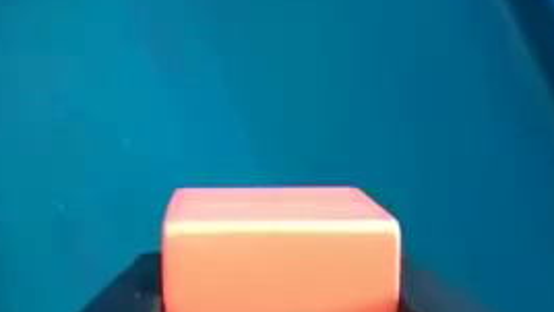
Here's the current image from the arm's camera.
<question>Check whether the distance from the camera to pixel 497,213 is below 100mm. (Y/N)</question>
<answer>N</answer>
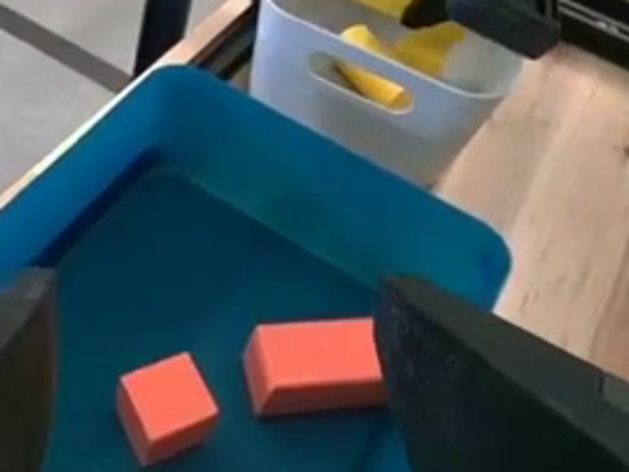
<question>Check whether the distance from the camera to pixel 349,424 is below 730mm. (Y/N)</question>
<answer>Y</answer>
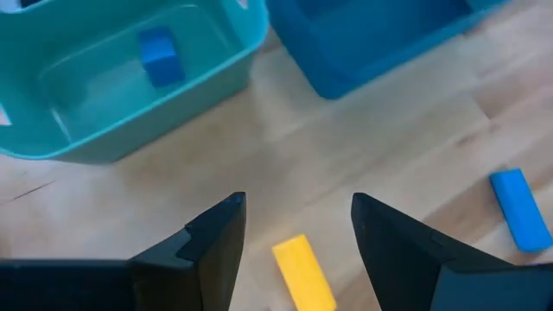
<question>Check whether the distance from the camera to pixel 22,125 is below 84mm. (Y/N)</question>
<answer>N</answer>
